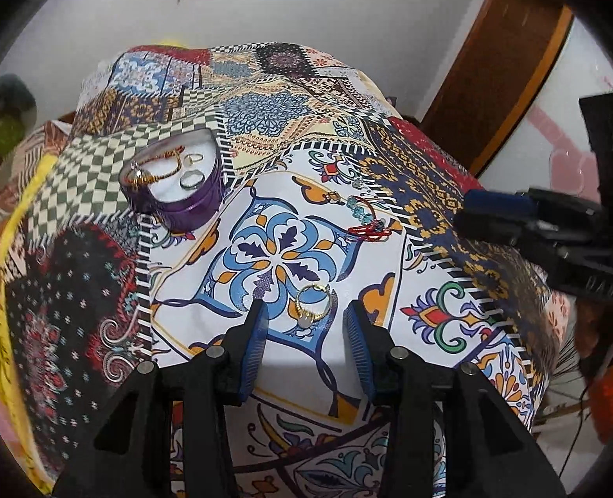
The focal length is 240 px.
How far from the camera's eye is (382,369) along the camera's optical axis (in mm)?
72

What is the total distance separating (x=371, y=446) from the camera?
2.70 inches

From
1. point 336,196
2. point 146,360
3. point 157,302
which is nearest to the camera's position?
point 146,360

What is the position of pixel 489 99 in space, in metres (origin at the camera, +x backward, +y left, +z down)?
(-1.112, -1.336, -1.091)

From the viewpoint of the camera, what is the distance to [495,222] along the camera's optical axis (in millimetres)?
101

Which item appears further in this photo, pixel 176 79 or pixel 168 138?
pixel 176 79

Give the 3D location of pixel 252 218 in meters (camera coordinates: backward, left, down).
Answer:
(-0.158, 0.036, -0.020)

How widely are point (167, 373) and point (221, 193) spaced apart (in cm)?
15.8

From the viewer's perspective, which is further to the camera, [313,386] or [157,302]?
[157,302]

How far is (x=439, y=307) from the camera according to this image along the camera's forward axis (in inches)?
4.64

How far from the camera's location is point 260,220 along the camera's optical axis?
0.154 metres

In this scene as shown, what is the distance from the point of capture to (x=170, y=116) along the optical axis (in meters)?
0.293

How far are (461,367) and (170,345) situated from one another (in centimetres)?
13.6

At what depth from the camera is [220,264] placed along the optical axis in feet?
0.445

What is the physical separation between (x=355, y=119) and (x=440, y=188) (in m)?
0.135

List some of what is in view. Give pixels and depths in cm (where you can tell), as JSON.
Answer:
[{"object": "patchwork bedspread", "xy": [425, 183], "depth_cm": 23.9}, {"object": "gold ring", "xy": [313, 305]}, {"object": "purple heart-shaped box", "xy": [175, 185], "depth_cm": 16.6}, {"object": "red-and-teal bracelet", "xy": [366, 220]}, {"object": "wooden door", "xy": [500, 68]}]

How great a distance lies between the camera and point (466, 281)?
127 millimetres

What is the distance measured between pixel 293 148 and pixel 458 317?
0.611ft
